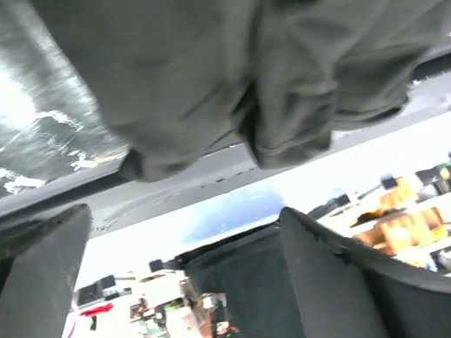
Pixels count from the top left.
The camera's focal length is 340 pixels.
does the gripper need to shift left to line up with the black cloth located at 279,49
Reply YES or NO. NO
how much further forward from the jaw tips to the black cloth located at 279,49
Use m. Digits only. 0.036
